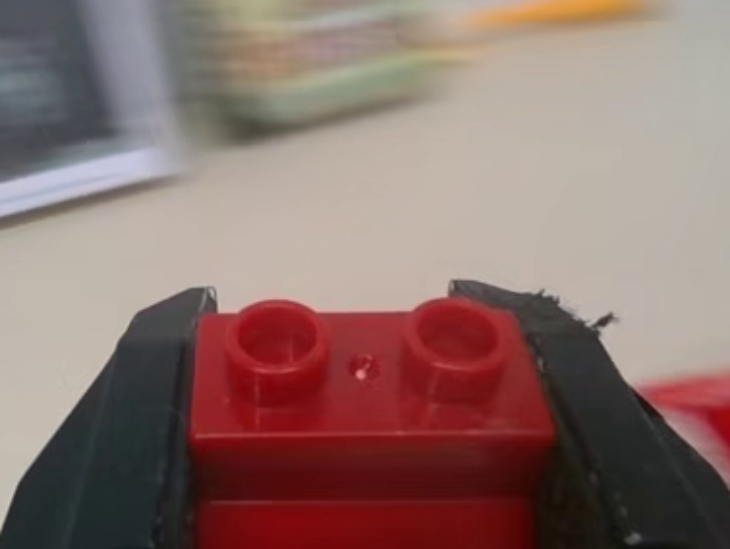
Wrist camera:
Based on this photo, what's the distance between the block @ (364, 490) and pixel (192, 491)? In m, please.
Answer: Roughly 0.016 m.
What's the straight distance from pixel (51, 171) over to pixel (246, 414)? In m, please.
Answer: Roughly 0.440 m.
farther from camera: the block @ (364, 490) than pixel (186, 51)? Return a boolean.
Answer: False
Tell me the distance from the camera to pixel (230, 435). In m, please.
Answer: Roughly 0.066 m.
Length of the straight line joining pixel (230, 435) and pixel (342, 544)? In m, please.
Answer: Roughly 0.015 m.
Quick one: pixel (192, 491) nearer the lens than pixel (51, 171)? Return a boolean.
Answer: True
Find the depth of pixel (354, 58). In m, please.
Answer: Roughly 0.524 m.
